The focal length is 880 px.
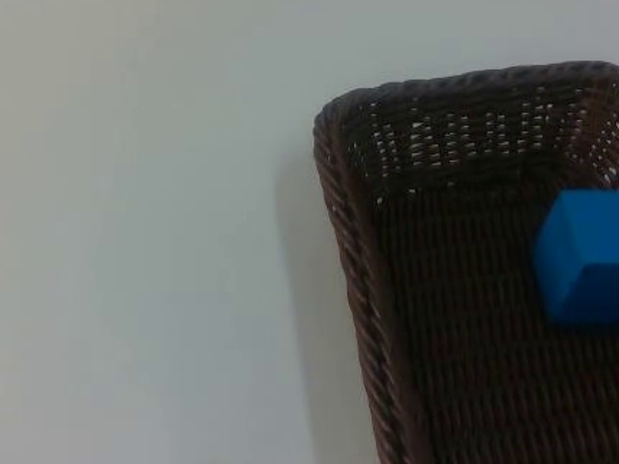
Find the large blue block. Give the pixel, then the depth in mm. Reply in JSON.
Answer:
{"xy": [603, 255], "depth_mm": 437}

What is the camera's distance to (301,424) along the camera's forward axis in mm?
440

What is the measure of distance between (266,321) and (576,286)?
0.160 m

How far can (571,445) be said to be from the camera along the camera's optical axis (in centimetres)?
42.6

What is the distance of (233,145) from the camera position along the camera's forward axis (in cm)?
58.6

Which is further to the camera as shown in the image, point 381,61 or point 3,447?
point 381,61

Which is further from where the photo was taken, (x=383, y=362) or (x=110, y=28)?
(x=110, y=28)

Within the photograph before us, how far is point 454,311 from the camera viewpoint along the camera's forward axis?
48.2 cm

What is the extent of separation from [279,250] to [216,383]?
0.326 ft

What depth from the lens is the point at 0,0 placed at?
0.702m

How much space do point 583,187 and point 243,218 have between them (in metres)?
0.203

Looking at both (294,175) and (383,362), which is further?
(294,175)

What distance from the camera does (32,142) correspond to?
585mm

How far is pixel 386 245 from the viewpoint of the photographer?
51.4cm

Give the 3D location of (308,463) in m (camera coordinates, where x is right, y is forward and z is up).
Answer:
(0.000, 0.425, -0.112)

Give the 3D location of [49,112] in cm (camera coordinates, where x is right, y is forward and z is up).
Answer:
(-17.8, 60.7, 8.2)

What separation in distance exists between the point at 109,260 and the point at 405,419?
0.221 meters

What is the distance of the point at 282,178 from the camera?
1.848ft
